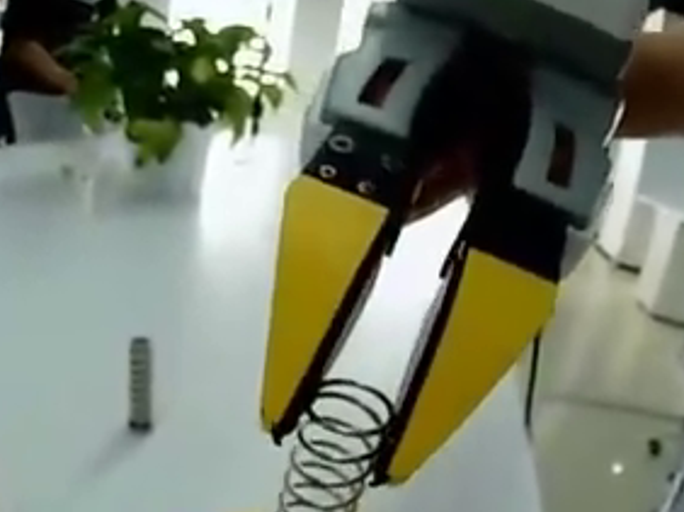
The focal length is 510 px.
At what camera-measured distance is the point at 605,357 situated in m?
2.641

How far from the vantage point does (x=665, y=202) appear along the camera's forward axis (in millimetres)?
4105

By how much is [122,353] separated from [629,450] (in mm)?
2105

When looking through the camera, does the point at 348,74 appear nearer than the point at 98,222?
Yes

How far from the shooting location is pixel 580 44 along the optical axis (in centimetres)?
13.2

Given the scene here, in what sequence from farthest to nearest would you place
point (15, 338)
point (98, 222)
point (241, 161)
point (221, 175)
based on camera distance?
point (241, 161) → point (221, 175) → point (98, 222) → point (15, 338)

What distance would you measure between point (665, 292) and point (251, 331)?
399.9 cm

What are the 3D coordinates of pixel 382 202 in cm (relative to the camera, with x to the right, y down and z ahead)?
(0.8, -1.1, 10.2)

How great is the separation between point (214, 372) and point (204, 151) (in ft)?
1.789

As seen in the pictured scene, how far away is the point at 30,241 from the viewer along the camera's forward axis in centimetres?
52.5

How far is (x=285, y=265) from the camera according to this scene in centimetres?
9.3

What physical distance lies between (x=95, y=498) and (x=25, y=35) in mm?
1373

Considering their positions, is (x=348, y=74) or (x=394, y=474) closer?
(x=394, y=474)

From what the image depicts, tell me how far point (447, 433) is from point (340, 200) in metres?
0.048

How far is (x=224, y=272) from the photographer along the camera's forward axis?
0.535m

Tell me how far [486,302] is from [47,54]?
1.441m

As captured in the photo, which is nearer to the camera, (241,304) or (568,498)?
(241,304)

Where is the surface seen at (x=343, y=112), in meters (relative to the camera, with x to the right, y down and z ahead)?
(0.000, -0.034, 0.118)

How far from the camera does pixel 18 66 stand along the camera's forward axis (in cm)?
111.9

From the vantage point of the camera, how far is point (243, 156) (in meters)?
1.386

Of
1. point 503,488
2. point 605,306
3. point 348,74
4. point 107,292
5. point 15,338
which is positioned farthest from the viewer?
point 605,306

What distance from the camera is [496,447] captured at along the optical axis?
12.25 inches

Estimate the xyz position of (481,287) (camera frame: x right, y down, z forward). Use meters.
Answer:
(0.027, 0.006, 0.095)
